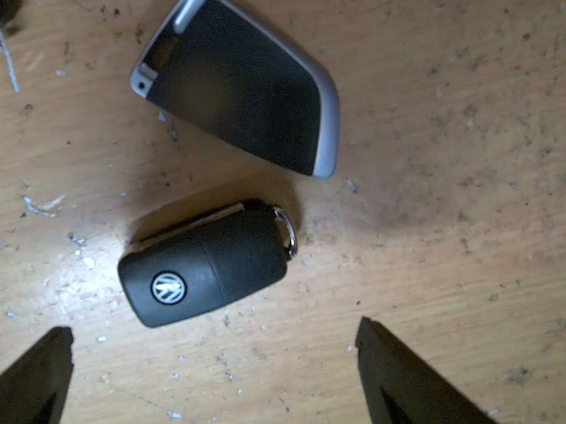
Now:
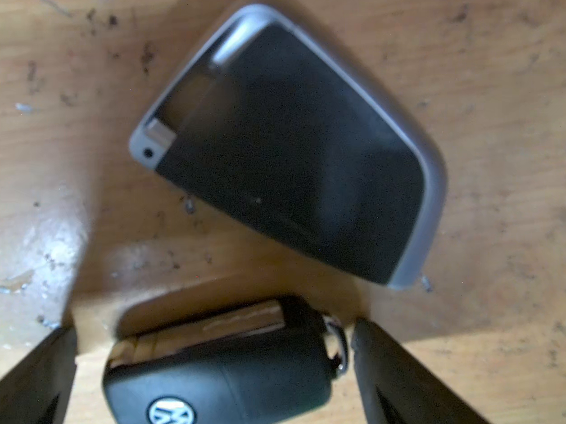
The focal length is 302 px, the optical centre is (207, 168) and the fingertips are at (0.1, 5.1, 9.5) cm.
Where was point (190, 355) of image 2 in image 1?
[179, 238]
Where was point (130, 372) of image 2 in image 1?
[137, 256]
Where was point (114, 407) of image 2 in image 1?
[127, 287]
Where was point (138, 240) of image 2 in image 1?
[140, 165]
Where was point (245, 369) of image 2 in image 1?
[218, 244]
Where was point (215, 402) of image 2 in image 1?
[199, 273]
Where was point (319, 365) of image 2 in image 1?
[272, 240]
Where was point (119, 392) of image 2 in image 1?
[130, 273]
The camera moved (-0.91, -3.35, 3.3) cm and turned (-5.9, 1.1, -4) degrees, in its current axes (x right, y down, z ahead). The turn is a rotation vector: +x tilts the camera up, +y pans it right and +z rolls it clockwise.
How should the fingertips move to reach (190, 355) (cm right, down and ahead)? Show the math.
Same point in image 1: (179, 238)
Lens distortion: small
Without the rotation = (179, 238) rotated by (5.9, -1.1, 4) degrees = (170, 204)
Shift in y = 204 − 355 = -151 px
Pixels from centre = 204 − 168 = 36 px
Depth = (focal length × move down − pixels from centre × move ahead) / shift = (302 × (-3.35) − 36 × 3.3) / (-151) = (-1011.7 − 118.8) / (-151) = -1130.5 / (-151) = 7.5 cm
Right of the camera ≈ -0.4 cm
Down from the camera ≈ 4.3 cm
From the fingertips = (right, down, depth) − fingertips = (-0.4, 4.3, 7.5) − (0.1, 5.1, 9.5) = (-0.5, -0.8, -2.0) cm
Between the fingers? maybe
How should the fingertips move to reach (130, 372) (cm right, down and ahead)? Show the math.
Same point in image 1: (137, 256)
Lens distortion: small
Without the rotation = (137, 256) rotated by (5.9, -1.1, 4) degrees = (128, 218)
Shift in y = 218 − 372 = -154 px
Pixels from centre = 218 − 168 = 50 px
Depth = (focal length × move down − pixels from centre × move ahead) / shift = (302 × (-3.35) − 50 × 3.3) / (-154) = (-1011.7 − 165) / (-154) = -1176.7 / (-154) = 7.6 cm
Right of the camera ≈ -2.0 cm
Down from the camera ≈ 4.8 cm
From the fingertips = (right, down, depth) − fingertips = (-2.0, 4.8, 7.6) − (0.1, 5.1, 9.5) = (-2.1, -0.3, -1.9) cm
Between the fingers? maybe
